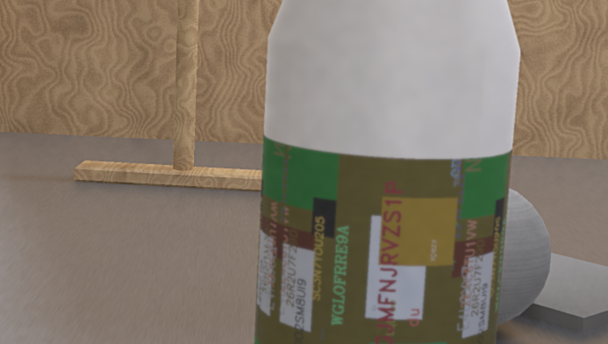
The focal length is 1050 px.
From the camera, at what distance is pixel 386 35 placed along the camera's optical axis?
8.80 inches

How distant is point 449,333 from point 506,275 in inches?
8.86

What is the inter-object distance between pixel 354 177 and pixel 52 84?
83.3cm

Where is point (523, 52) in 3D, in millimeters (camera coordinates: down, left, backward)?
(-117, -213, -1025)

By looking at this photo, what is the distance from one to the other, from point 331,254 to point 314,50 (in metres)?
0.04

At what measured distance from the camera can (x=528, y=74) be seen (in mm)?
1029

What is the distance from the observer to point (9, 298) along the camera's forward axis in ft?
1.62

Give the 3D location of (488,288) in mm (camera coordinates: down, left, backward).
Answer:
(27, -43, -244)

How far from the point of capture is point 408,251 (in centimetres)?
23.0

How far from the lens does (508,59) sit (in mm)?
236

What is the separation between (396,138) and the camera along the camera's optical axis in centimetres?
22.6

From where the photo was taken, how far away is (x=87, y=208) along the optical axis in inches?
27.54

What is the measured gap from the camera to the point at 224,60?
1018 millimetres

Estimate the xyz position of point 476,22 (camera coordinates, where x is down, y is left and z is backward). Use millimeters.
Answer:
(-33, -38, -229)

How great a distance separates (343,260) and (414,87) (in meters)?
0.04

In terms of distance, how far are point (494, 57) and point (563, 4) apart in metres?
0.83

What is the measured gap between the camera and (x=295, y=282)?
0.24 m
